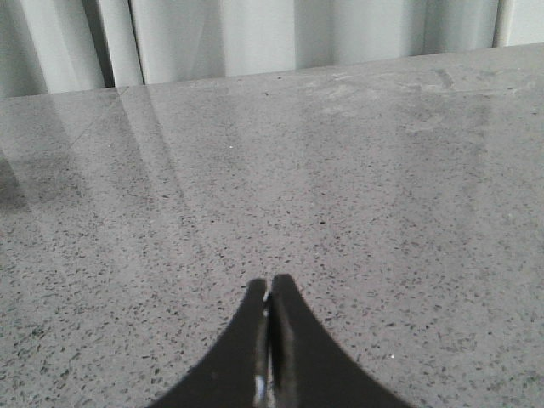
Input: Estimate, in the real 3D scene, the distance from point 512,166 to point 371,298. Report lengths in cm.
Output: roughly 17.9 centimetres
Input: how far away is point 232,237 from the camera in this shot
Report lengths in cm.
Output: roughly 26.5 centimetres
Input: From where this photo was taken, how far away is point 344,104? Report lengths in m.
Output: roughly 0.471 metres
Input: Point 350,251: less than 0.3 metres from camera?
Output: yes
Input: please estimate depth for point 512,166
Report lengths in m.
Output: roughly 0.310 metres
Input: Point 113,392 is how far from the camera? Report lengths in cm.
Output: roughly 17.5 centimetres
